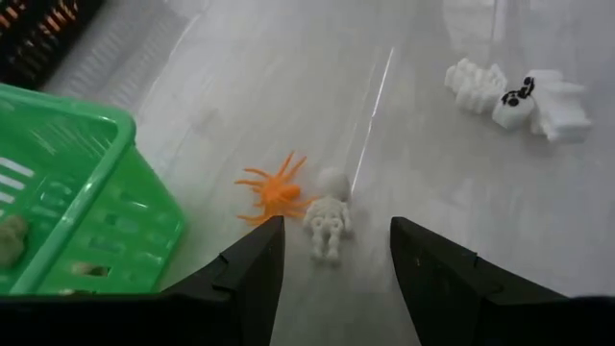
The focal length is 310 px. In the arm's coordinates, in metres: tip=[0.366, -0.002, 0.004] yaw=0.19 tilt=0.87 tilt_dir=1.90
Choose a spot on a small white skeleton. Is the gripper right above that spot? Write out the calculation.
Small white skeleton: pixel (328, 217)
Spot straight below the gripper: (339, 231)
Gap right in the picture ≈ -0.004 m
Gap up in the picture ≈ 0.006 m
Picture right, in the arm's axes = (cos(yaw), sin(yaw)) = (cos(0.19), sin(0.19)) = (0.982, 0.189)
Picture up, in the arm's axes = (-sin(yaw), cos(yaw)) = (-0.189, 0.982)
Move = gap right × picture right + gap up × picture up = -0.004 × (0.982, 0.189) + 0.006 × (-0.189, 0.982) = (-0.005, 0.005) m
Target = tip + move = (0.366, -0.002) + (-0.005, 0.005) = (0.361, 0.003) m
Distance to move = √((-0.005)² + 0.005²) = 0.007 m
Lined up (within 0.02 m)? 0.007 < 0.02, so yes
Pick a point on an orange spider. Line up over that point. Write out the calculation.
Orange spider: pixel (277, 191)
Spot straight below the gripper: (339, 231)
Gap right in the picture ≈ -0.025 m
Gap up in the picture ≈ 0.019 m
Picture right, in the arm's axes = (cos(yaw), sin(yaw)) = (cos(0.19), sin(0.19)) = (0.982, 0.189)
Picture up, in the arm's axes = (-sin(yaw), cos(yaw)) = (-0.189, 0.982)
Move = gap right × picture right + gap up × picture up = -0.025 × (0.982, 0.189) + 0.019 × (-0.189, 0.982) = (-0.028, 0.014) m
Target = tip + move = (0.366, -0.002) + (-0.028, 0.014) = (0.338, 0.012) m
Distance to move = √((-0.028)² + 0.014²) = 0.031 m
Lined up to begin with (within 0.02 m)? 0.031 ≥ 0.02, so no
